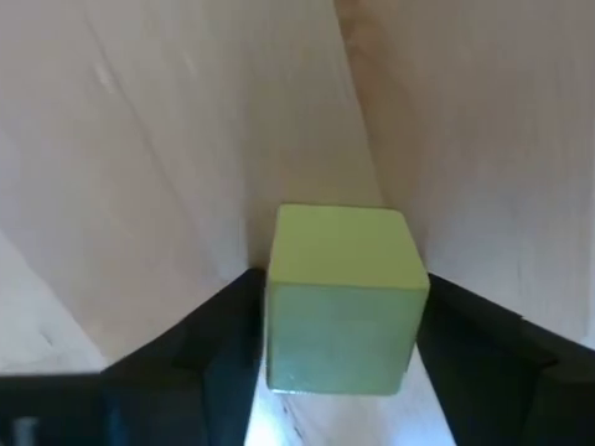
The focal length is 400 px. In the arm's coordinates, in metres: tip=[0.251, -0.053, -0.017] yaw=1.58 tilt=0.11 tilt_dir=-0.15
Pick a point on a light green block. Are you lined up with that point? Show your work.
Light green block: at (342, 297)
Where the gripper would land: (339, 290)
Error right in the picture ~ -0.002 m
Error up in the picture ~ 0.017 m
Picture right, in the arm's axes = (cos(yaw), sin(yaw)) = (cos(1.58), sin(1.58)) = (-0.009, 1.000)
Picture up, in the arm's axes = (-sin(yaw), cos(yaw)) = (-1.000, -0.009)
Move = error right * picture right + error up * picture up = -0.002 * (-0.009, 1.000) + 0.017 * (-1.000, -0.009) = (-0.017, -0.002) m
New position = tip + move = (0.251, -0.053) + (-0.017, -0.002) = (0.234, -0.055) m
Distance to move = sqrt((-0.017)**2 + (-0.002)**2) = 0.017 m
Lined up (within 0.02 m)? 0.017 < 0.02, so yes
